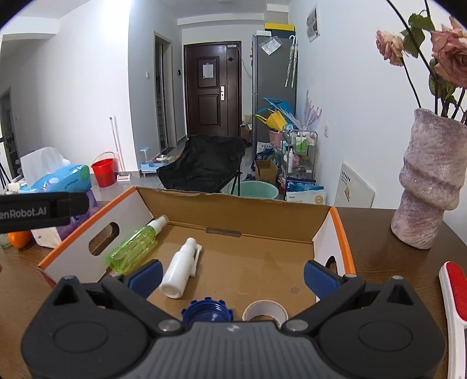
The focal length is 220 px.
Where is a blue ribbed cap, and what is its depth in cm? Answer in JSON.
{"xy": [207, 312], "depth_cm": 21.7}
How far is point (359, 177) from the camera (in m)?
1.036
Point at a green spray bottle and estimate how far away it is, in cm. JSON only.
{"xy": [133, 246], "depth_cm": 28.5}
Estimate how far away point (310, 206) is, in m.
0.303
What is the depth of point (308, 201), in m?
1.546
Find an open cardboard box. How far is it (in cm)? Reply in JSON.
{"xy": [233, 204], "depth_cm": 33.2}
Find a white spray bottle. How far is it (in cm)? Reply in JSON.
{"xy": [179, 274], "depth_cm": 24.8}
